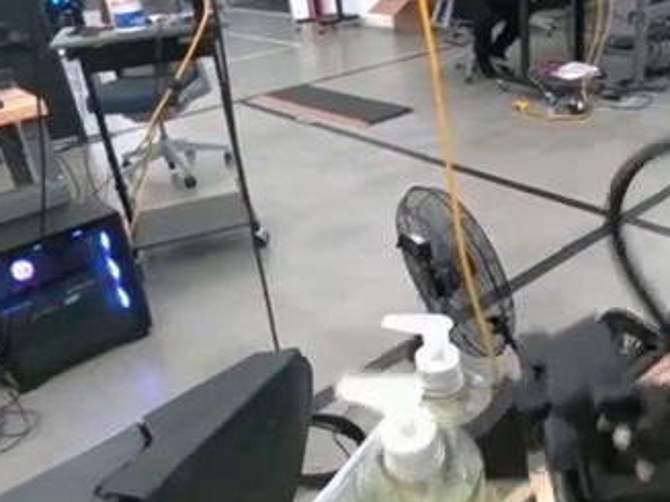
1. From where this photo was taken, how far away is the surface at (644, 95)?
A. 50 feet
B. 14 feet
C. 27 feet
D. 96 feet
B.
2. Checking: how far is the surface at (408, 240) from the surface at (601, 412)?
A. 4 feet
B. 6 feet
B.
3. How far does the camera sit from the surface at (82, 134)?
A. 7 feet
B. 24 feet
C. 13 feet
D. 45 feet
C.
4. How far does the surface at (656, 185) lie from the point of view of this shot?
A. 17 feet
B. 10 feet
B.
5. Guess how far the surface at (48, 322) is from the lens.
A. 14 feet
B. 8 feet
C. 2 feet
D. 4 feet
B.
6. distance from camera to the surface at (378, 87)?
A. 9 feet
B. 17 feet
B.
